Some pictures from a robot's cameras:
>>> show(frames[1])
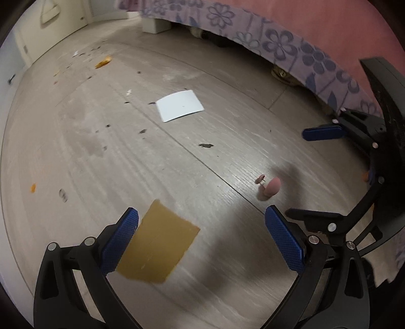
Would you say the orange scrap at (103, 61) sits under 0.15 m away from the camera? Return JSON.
{"value": false}
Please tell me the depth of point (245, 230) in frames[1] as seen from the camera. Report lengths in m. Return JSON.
{"value_m": 0.18}
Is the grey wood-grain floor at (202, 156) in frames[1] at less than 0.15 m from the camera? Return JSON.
{"value": false}
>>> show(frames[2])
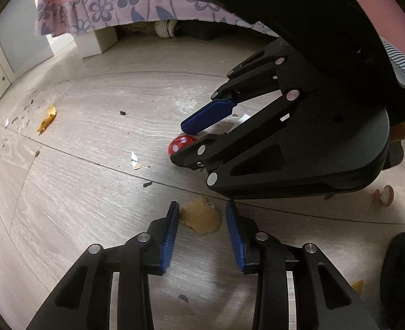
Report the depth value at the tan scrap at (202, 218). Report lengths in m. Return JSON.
{"value_m": 0.13}
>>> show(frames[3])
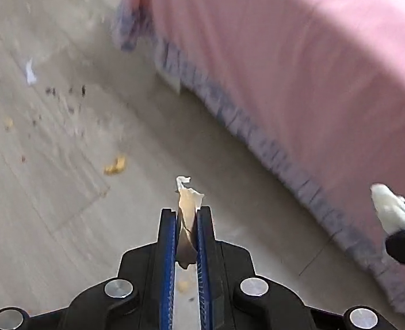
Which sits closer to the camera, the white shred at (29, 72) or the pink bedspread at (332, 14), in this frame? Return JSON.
{"value": "pink bedspread"}
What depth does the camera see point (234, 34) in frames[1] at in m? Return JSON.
{"value_m": 0.27}
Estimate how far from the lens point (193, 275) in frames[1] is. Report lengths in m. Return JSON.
{"value_m": 0.16}
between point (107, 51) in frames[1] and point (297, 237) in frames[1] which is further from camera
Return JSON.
{"value": "point (107, 51) in frames[1]"}
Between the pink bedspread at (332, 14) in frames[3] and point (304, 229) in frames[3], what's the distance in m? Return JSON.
{"value_m": 0.51}
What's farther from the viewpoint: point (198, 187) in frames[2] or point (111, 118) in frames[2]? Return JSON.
{"value": "point (111, 118) in frames[2]"}
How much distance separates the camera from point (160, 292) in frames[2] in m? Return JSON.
{"value_m": 0.10}
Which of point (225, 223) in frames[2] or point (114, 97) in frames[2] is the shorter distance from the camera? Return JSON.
{"value": "point (225, 223) in frames[2]"}
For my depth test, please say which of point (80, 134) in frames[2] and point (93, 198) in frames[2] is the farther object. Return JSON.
{"value": "point (80, 134) in frames[2]"}
